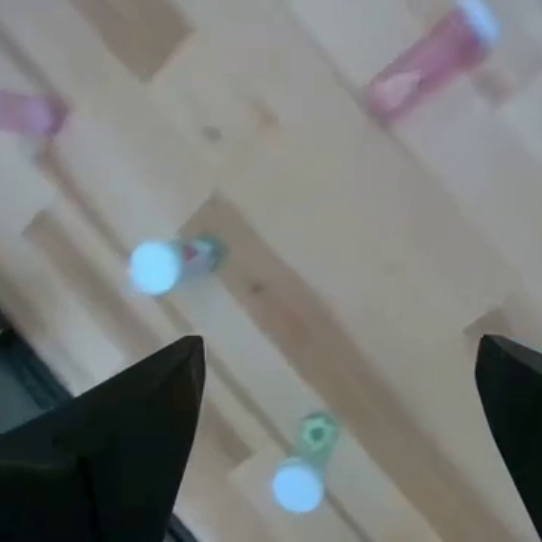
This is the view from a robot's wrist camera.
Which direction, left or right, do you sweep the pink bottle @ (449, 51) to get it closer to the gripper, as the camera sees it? Left
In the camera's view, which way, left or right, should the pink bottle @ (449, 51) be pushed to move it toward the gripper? Left
